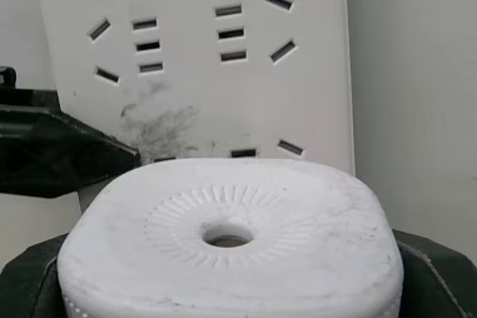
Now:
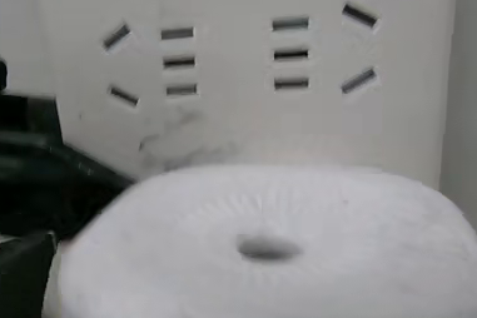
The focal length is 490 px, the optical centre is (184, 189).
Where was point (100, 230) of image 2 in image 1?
moved
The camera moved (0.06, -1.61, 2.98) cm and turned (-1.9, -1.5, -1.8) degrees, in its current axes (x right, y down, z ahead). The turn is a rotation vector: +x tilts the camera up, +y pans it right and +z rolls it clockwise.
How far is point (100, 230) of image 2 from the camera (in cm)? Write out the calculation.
In image 1: it moved, so can't triangulate
Depth by eye ≈ 8.1 cm
